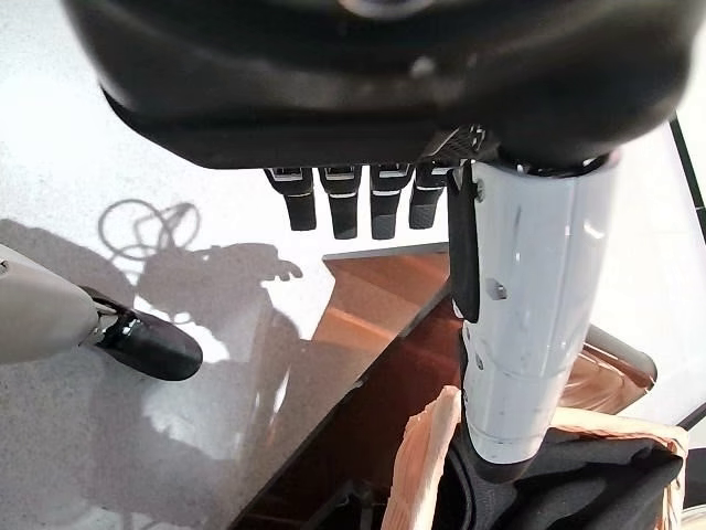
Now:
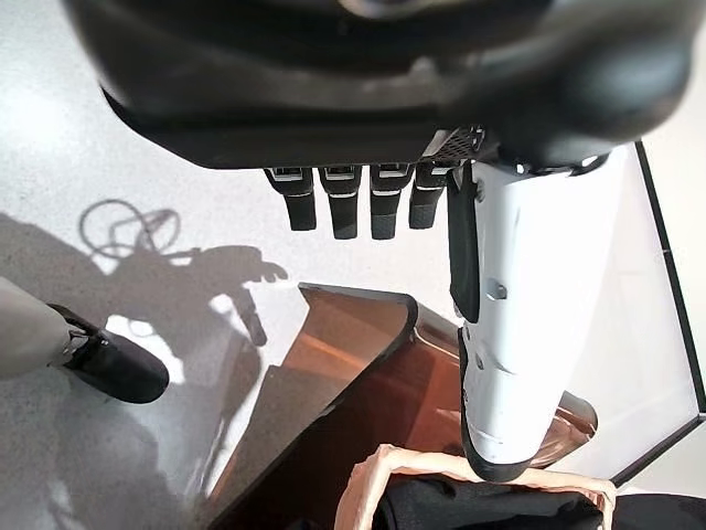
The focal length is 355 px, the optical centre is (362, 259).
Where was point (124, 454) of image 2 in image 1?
[163, 432]
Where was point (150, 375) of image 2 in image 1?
[184, 352]
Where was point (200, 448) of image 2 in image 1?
[238, 423]
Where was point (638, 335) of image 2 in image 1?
[673, 296]
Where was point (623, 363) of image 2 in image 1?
[659, 326]
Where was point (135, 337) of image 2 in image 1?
[166, 319]
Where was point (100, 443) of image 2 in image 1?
[140, 422]
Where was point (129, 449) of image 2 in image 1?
[169, 427]
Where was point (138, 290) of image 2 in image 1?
[164, 269]
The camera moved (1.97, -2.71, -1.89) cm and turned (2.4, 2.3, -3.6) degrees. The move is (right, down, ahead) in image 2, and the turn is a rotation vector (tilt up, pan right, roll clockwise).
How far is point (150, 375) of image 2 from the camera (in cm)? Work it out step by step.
Match in image 1: (184, 352)
Lens distortion: small
Without the rotation = (184, 352) rotated by (-2.4, -2.3, 3.6) degrees = (157, 358)
Disparity in y = 358 - 375 = -17 px
Pixels from centre = 358 - 259 = 99 px
Depth = (focal length * move down - pixels from centre * move ahead) / disparity = (355 * (-2.71) - 99 * (-1.89)) / (-17) = (-962.05 - (-187.11)) / (-17) = -774.94 / (-17) = 45.6 cm
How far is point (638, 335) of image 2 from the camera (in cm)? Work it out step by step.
Match in image 1: (673, 296)
Lens distortion: small
Without the rotation = (673, 296) rotated by (-2.4, -2.3, 3.6) degrees = (647, 328)
Disparity in x = 647 - 638 = 9 px, too small to triangulate
Depth ≈ 119.8 cm
